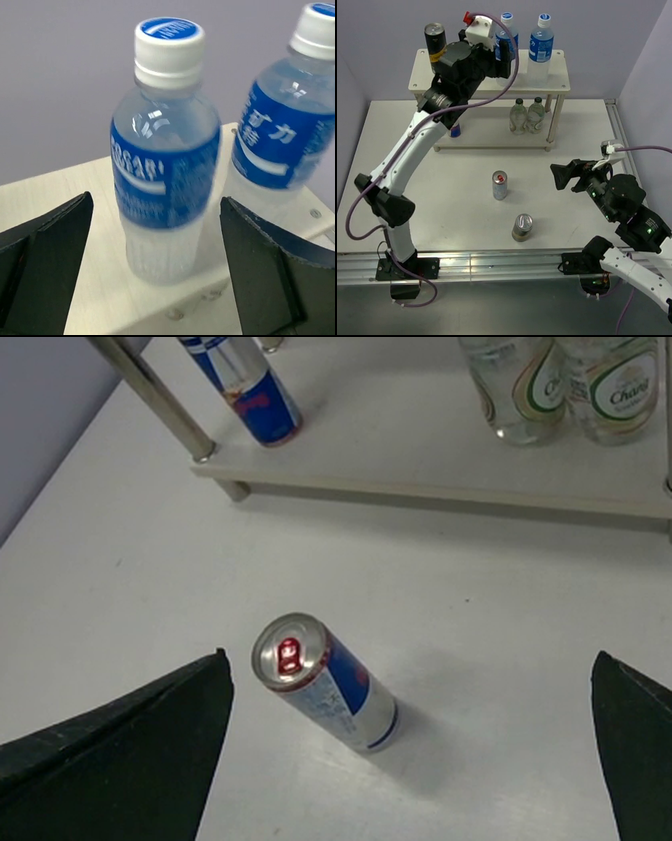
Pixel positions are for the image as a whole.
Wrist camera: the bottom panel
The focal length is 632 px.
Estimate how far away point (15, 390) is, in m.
0.796
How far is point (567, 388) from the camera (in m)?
0.439
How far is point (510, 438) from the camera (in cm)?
49.0
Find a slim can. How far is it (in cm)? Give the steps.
Pixel: (330, 683)
Edges: (303, 714), (351, 652)
Size in the image = √((351 − 303)² + (714 − 652)²) = 78 px
True size ≈ 4.9 cm
Depth = focal length × true size ÷ size in the image = 632 × 4.9 ÷ 78 = 39.7 cm
